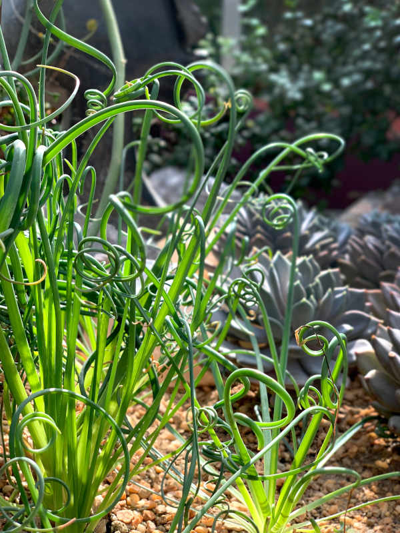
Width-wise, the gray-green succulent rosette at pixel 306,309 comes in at 19.0 centimetres.
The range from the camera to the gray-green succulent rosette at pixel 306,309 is 104.9 centimetres.
